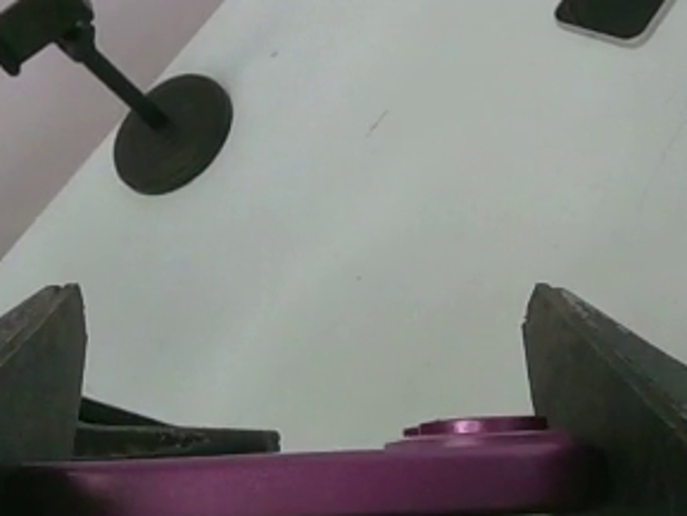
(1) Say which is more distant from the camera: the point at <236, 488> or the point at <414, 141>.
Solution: Probably the point at <414, 141>.
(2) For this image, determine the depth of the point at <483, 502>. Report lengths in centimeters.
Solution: The camera is 10.6 centimeters from the point at <483, 502>.
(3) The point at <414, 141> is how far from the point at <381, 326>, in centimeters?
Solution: Close to 13.9 centimeters.
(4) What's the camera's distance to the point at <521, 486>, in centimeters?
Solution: About 10.6 centimeters.
